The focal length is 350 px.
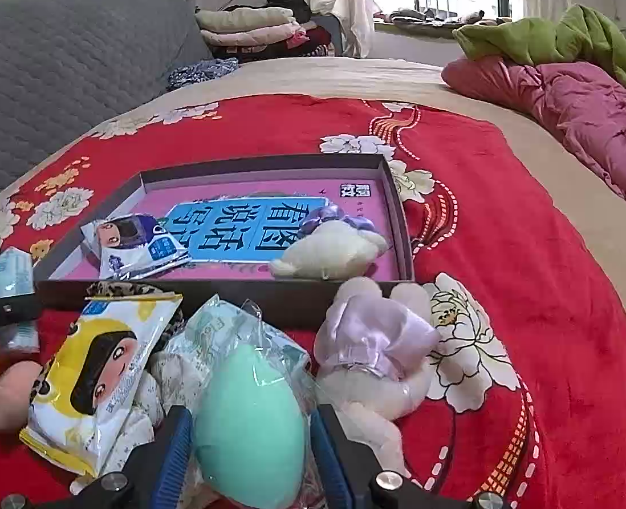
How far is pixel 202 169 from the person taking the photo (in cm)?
40.1

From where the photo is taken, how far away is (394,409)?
0.139 metres

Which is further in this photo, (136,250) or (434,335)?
(136,250)

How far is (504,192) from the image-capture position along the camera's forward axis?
36.7cm

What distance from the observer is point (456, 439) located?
0.476 feet

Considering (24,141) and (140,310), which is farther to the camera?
(24,141)

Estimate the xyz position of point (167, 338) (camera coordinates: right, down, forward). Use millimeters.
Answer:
(-84, 47, 186)

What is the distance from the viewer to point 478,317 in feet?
0.653

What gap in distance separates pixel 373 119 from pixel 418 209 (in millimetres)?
289

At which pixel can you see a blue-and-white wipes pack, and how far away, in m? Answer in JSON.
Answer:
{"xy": [134, 253], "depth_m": 0.259}

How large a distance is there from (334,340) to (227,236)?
173 mm

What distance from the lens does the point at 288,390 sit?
0.361 feet

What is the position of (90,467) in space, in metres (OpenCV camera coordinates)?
(-0.098, 0.093, 0.111)

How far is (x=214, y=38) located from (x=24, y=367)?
6.366 feet

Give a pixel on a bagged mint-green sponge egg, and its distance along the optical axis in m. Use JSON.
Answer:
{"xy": [251, 433], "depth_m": 0.097}

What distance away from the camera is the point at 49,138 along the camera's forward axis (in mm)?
680

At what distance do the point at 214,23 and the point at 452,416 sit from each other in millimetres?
2019

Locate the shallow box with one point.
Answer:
(399, 222)

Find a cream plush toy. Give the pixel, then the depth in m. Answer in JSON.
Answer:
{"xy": [331, 253], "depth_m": 0.196}

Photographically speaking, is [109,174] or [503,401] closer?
[503,401]

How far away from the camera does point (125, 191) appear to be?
377mm
